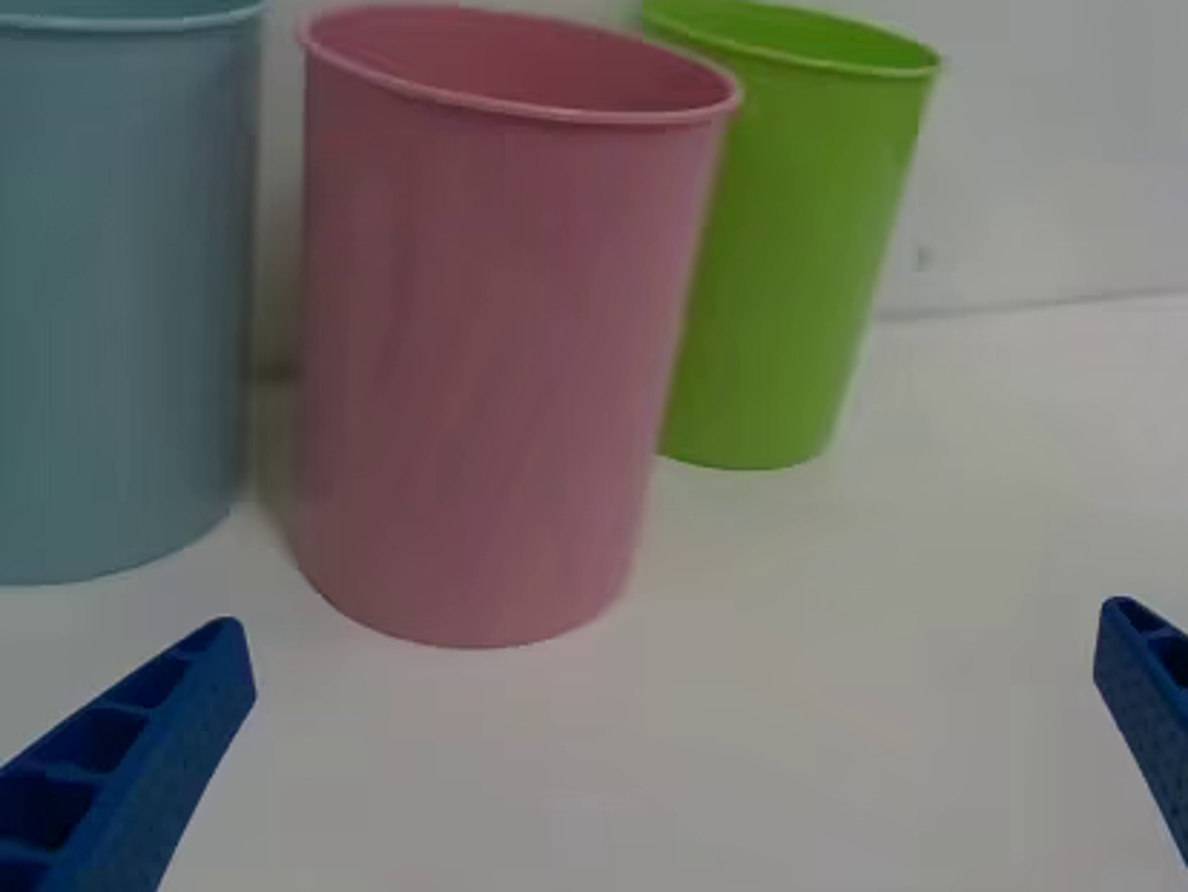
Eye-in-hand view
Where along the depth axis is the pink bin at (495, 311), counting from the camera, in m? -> 0.382 m
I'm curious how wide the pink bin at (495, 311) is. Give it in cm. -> 14.2 cm
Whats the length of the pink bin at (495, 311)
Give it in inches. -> 10.6 in
